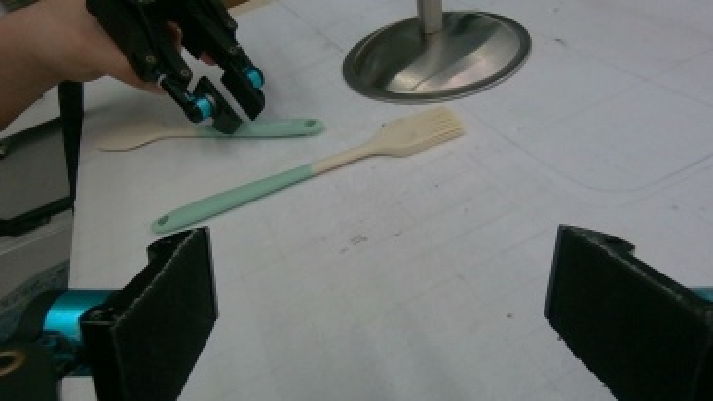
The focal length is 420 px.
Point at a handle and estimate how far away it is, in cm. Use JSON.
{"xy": [232, 199], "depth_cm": 26.3}
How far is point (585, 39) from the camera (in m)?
0.31
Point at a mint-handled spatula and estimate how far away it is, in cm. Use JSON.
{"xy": [141, 133], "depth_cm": 35.9}
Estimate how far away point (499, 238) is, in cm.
20.5
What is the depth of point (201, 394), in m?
0.18
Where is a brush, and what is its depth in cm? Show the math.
Position in the image: (427, 129)
Edge pixels: (168, 212), (459, 119)
Size in the image = √((459 - 168)² + (212 - 119)²) = 305 px
Actual size ≈ 19.3 cm
Distance from the camera = focal length · actual size / size in the image = 420 · 19.3 / 305 = 26.6 cm
